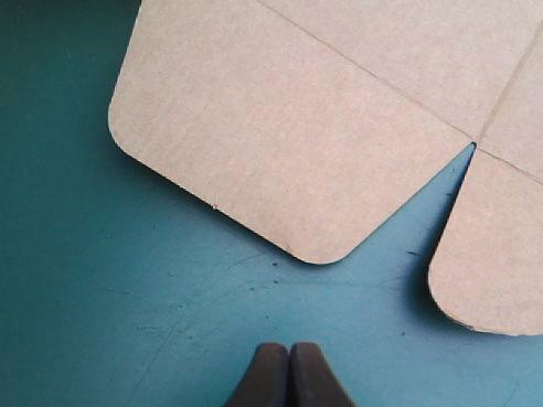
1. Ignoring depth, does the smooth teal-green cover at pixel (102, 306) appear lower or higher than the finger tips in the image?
higher
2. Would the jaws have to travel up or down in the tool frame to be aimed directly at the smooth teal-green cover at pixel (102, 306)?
down
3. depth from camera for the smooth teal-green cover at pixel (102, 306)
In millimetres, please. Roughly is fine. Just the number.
253
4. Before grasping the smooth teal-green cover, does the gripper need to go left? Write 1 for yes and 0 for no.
1
